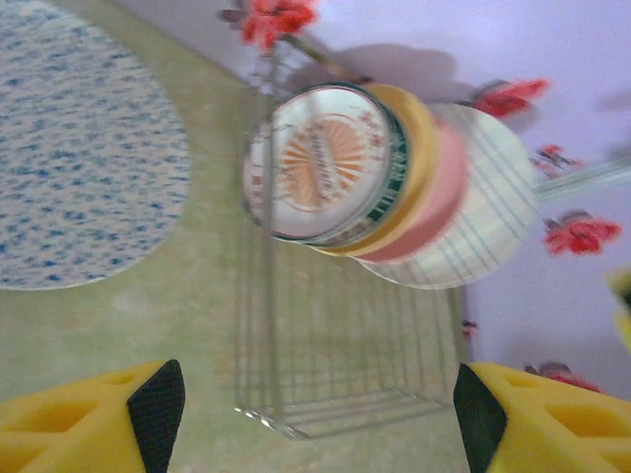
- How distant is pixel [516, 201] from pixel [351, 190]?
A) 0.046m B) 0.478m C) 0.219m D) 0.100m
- C) 0.219m
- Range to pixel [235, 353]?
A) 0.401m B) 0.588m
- A) 0.401m
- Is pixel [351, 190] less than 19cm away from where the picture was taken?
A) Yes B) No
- B) No
